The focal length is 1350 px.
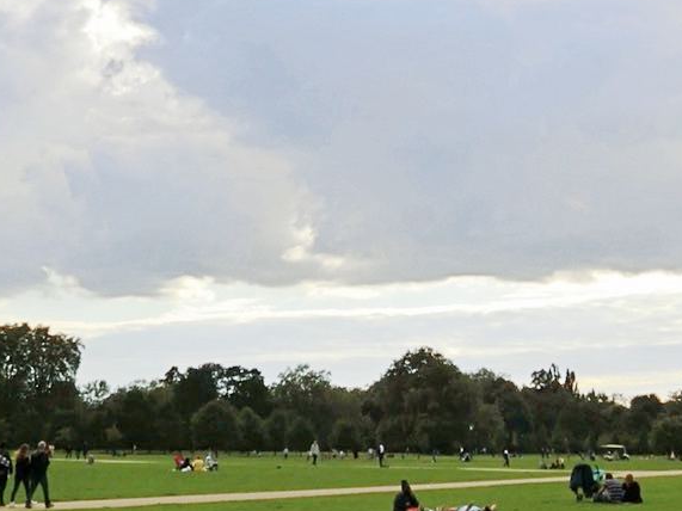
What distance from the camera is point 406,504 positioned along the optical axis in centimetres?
3039

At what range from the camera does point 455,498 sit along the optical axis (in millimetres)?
40138

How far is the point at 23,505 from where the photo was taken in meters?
36.4

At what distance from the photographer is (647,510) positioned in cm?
3362

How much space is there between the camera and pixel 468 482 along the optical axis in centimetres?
5279

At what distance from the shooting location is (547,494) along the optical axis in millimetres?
42544
